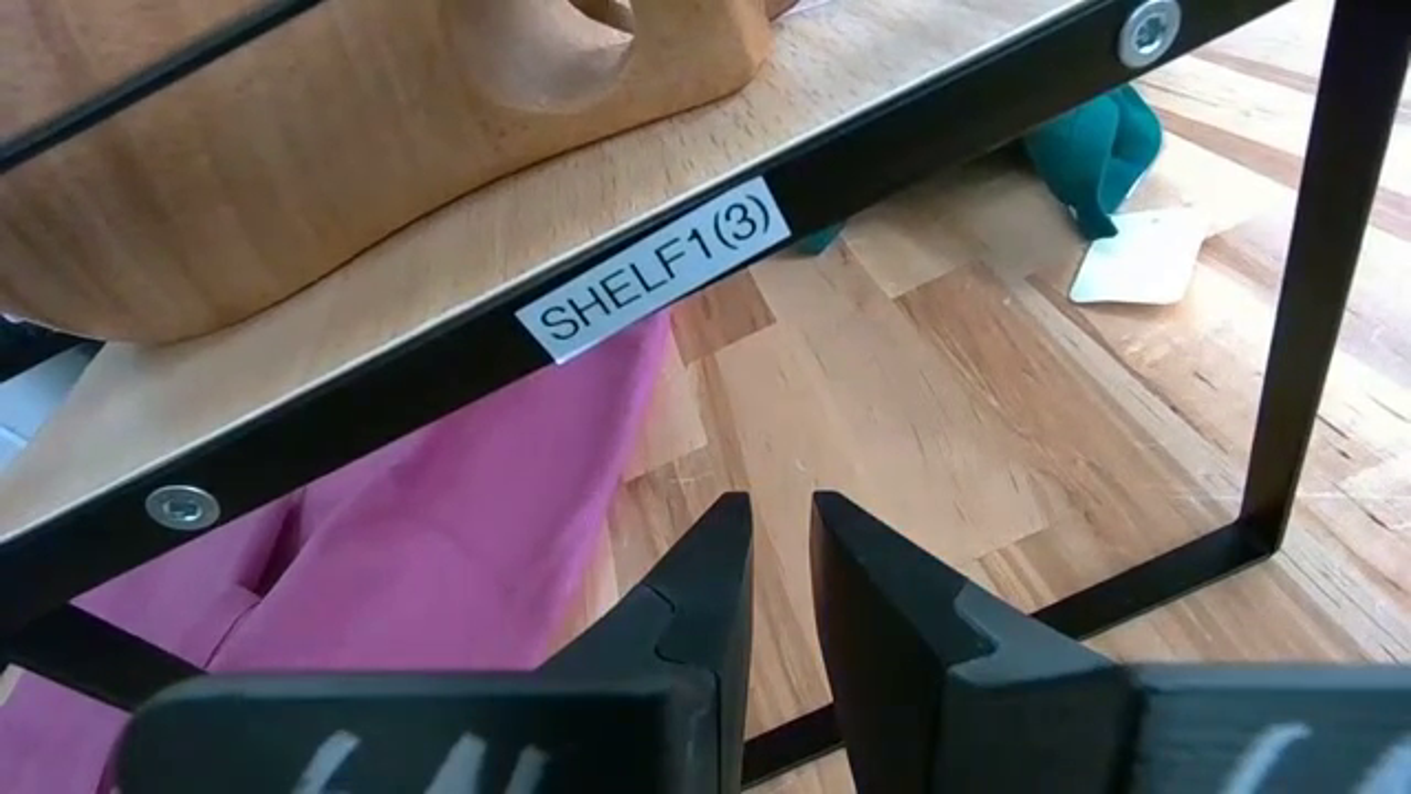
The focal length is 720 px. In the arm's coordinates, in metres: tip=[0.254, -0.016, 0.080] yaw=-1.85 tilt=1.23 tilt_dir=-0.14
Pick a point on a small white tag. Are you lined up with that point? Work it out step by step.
Small white tag: pixel (1138, 263)
Going straight down, the gripper lands at: (787, 518)
Offset right in the image ~ 0.109 m
Offset up in the image ~ 0.144 m
Image right, in the arm's axes = (cos(yaw), sin(yaw)) = (cos(-1.85), sin(-1.85)) = (-0.276, -0.961)
Image up, in the arm's axes = (-sin(yaw), cos(yaw)) = (0.961, -0.276)
Move = offset right * image right + offset up * image up = 0.109 * (-0.276, -0.961) + 0.144 * (0.961, -0.276) = (0.108, -0.144) m
Goal = tip + move = (0.254, -0.016) + (0.108, -0.144) = (0.362, -0.160) m
Length of the move = sqrt(0.108**2 + (-0.144)**2) = 0.180 m
Lined up (within 0.02 m)? 0.180 >= 0.02, so no
